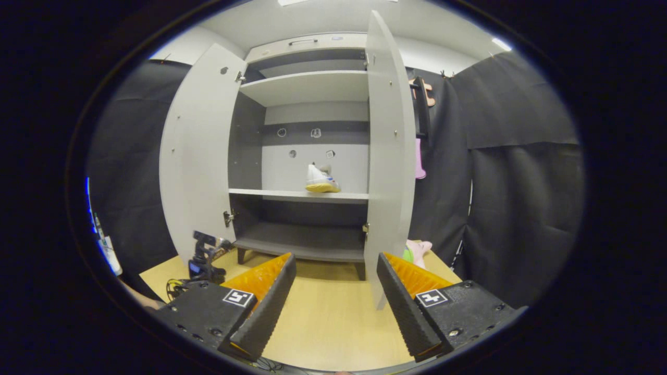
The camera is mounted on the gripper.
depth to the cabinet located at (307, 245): 51.7 cm
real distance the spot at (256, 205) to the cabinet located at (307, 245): 32.2 cm
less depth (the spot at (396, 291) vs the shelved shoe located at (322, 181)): the spot at (396, 291)
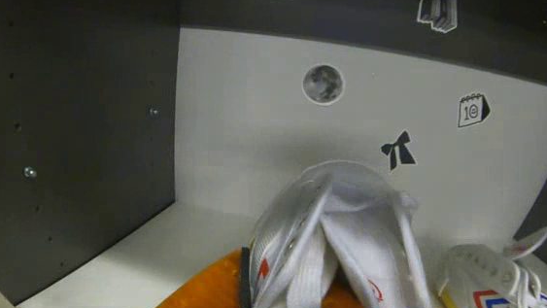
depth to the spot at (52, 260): 16.7 cm
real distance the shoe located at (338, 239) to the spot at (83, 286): 19.2 cm
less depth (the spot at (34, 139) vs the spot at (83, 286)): the spot at (34, 139)
